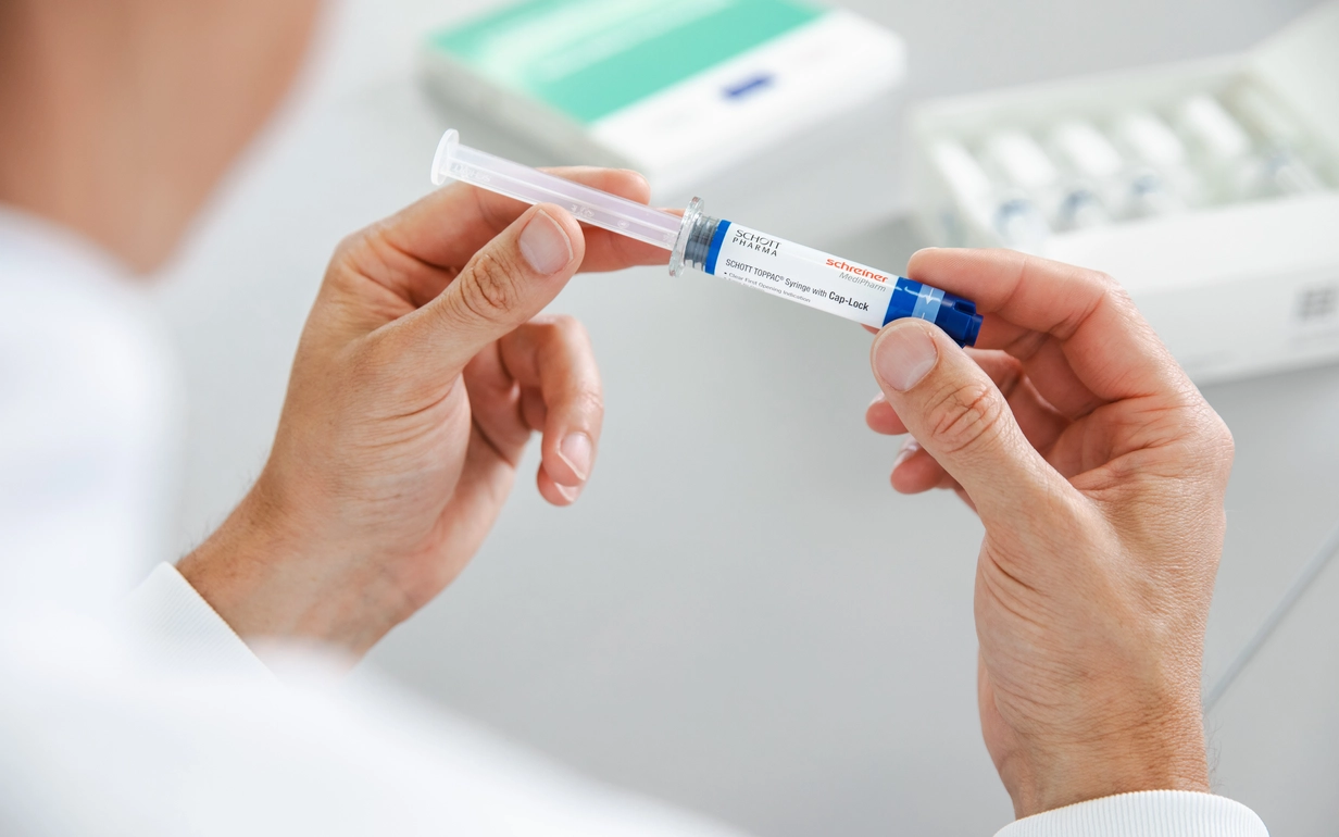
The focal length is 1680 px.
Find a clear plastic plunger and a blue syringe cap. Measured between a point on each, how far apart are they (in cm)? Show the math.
Clear plastic plunger: pixel (553, 191), depth ≈ 50.9 cm
Blue syringe cap: pixel (935, 310), depth ≈ 48.5 cm
Gap in the image plane ≈ 11.8 cm
Depth gap = 50.9 − 48.5 = 2.4 cm
Distance = √(gap in the image plane² + depth gap²) = √(11.8² + 2.4²) = 12.0 cm
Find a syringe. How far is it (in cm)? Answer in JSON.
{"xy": [722, 247], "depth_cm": 49.4}
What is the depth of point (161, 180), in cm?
32.4
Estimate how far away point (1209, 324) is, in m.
0.602
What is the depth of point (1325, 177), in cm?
65.9
